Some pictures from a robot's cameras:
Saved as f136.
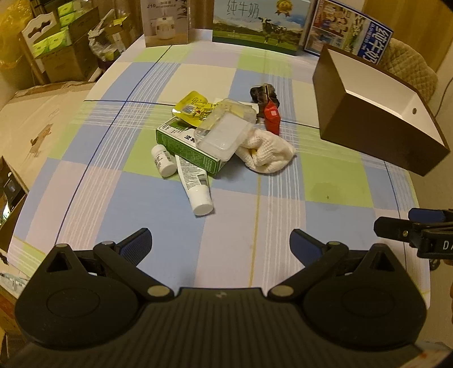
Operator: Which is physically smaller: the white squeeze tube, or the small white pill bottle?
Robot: the small white pill bottle
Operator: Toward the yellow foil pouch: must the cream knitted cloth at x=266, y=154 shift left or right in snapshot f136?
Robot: left
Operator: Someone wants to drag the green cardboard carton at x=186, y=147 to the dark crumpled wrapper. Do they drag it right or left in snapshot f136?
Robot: right
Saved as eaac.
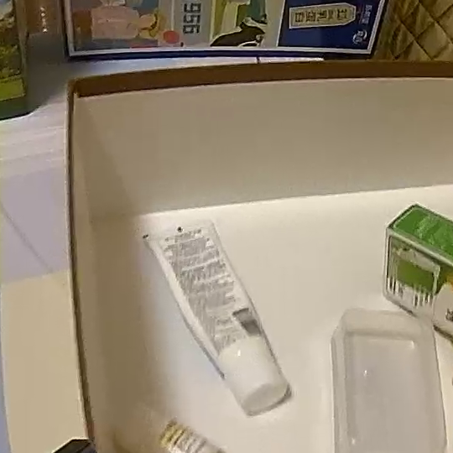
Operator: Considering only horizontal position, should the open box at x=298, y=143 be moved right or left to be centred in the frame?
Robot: left
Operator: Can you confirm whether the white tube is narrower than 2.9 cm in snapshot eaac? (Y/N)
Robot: N
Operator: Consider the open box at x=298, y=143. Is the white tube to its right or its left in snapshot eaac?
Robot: left
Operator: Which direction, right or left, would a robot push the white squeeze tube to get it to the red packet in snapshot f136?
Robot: right
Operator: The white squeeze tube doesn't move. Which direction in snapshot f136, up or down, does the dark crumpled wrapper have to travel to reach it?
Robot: down
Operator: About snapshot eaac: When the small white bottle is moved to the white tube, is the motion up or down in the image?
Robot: up
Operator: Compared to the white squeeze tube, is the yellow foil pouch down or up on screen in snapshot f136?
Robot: up
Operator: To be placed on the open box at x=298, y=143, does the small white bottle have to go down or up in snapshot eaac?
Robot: up
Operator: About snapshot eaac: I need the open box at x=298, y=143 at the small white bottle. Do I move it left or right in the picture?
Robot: left
